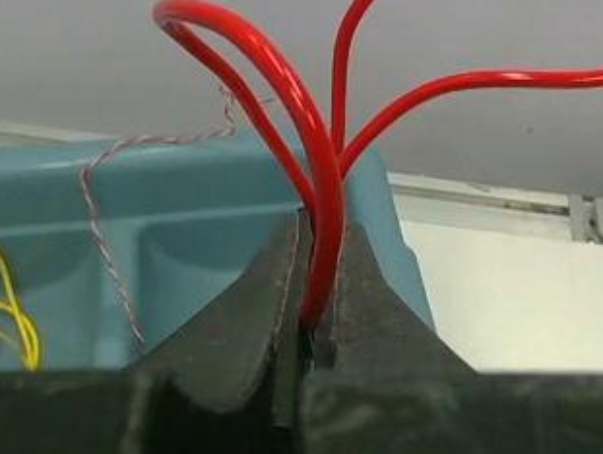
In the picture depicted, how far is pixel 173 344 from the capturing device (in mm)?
90

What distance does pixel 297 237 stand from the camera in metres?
0.130

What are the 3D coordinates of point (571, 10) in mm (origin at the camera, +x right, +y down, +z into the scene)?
(161, -129, 434)

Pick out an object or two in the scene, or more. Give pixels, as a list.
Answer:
- thin red-and-white twisted strand (101, 241)

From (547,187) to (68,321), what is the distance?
345 mm

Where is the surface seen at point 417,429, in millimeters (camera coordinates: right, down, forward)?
(5, 9, 33)

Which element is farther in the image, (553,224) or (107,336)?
(553,224)

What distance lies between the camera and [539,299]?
0.455 metres

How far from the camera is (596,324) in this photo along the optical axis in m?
0.446

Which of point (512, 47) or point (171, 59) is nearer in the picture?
point (512, 47)

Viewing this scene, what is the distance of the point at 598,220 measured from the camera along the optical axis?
0.513 meters

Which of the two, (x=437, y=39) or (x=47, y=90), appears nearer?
(x=437, y=39)

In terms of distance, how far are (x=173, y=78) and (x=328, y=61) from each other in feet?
0.356

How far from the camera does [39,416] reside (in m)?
0.035

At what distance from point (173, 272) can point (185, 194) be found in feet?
0.170

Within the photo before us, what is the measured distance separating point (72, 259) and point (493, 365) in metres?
0.237

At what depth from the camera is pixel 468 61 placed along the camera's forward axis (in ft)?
1.558

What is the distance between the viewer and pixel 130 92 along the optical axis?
0.530 m
